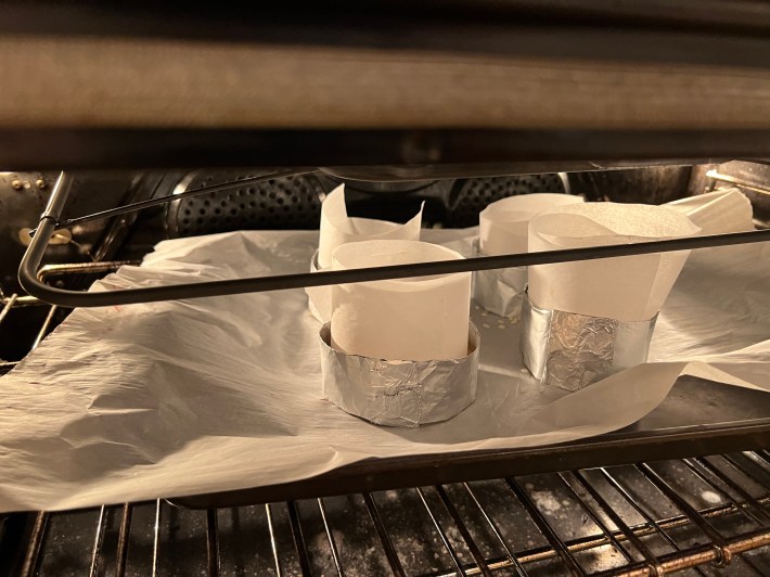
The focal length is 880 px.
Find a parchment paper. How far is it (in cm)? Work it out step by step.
Position in the image: (607, 274)
Edge pixels: (529, 268), (688, 251)
Apparent size = √((688 - 529)² + (268 - 251)²) = 160 px
Actual size ≈ 9.4 cm
Depth = focal length · actual size / apparent size = 880 · 9.4 / 160 = 51.7 cm
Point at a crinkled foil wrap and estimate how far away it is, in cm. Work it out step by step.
Position in the image: (399, 385)
Edge pixels: (323, 381), (475, 388)
Apparent size = √((475 - 323)² + (388 - 381)²) = 152 px
Actual size ≈ 8.6 cm
Depth = focal length · actual size / apparent size = 880 · 8.6 / 152 = 49.8 cm
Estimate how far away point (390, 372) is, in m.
0.487
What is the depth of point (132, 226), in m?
0.686
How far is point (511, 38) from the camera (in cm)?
26.7
